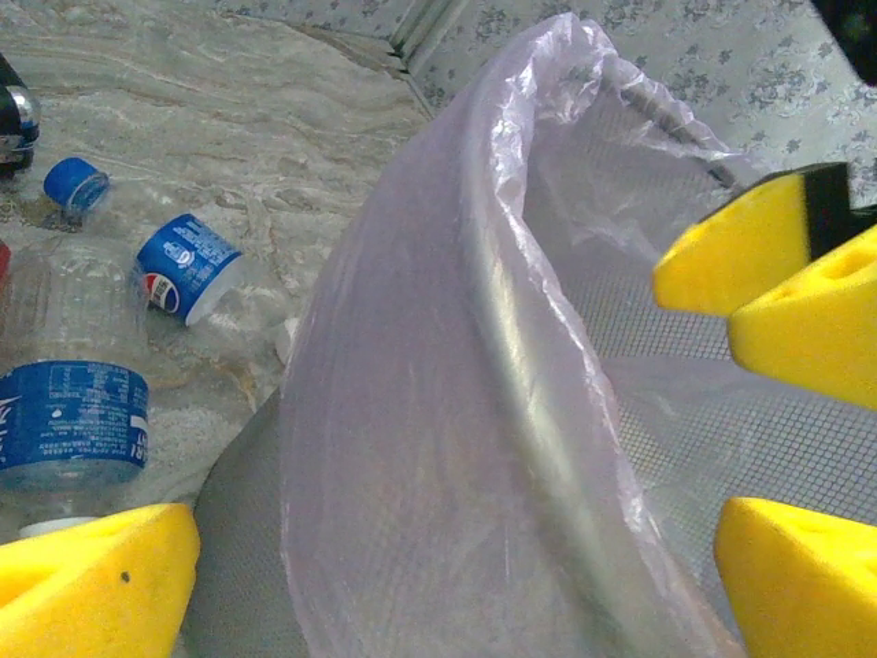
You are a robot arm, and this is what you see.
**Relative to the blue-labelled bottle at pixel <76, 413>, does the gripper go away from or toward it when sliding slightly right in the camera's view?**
away from

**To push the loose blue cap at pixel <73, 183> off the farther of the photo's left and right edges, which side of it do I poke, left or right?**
left

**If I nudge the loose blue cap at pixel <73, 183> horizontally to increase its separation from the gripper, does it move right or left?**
left

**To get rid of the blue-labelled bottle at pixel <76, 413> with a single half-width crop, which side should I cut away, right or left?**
left

